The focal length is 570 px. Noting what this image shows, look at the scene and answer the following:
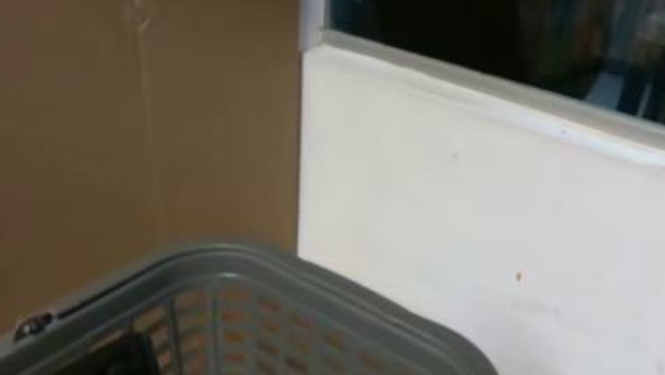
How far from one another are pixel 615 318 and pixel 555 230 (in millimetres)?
115

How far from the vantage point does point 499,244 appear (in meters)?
0.658

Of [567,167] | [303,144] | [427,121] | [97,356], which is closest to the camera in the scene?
[97,356]

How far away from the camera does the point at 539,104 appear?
1.966ft

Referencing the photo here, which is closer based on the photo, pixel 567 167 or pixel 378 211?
pixel 567 167

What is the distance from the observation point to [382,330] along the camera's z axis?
426mm

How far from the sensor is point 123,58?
57.7 cm

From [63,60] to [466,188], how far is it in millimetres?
428

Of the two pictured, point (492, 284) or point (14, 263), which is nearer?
point (14, 263)

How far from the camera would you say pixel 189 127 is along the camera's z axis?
26.18 inches

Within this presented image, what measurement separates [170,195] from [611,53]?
506 millimetres

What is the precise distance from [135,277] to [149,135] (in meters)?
0.210

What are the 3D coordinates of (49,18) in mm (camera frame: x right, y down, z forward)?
(-234, -142, 514)

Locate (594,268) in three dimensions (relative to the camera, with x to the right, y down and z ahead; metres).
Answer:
(0.284, 0.090, 0.585)

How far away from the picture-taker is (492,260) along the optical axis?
0.672 metres

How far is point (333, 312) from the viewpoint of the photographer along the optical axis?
1.476 ft

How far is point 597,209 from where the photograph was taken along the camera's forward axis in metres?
0.564

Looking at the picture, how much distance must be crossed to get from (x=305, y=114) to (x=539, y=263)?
1.231ft

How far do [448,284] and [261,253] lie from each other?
326 millimetres

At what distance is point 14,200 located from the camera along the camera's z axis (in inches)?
21.73

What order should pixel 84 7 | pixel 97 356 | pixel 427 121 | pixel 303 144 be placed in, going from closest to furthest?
pixel 97 356 → pixel 84 7 → pixel 427 121 → pixel 303 144

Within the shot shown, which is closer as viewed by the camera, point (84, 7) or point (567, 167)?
point (84, 7)

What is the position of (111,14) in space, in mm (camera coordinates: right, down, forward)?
(-199, -158, 550)
